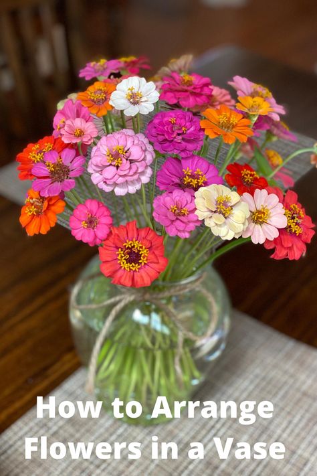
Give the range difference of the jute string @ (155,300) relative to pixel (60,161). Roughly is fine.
5 inches
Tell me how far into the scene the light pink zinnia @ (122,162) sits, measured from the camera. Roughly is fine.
27 inches
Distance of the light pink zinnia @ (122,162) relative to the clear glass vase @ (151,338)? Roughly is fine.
10 inches
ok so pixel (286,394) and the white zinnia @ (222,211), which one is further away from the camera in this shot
Pixel (286,394)
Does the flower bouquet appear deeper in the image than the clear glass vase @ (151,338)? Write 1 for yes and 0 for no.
0
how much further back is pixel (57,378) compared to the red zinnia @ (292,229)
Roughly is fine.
10 inches
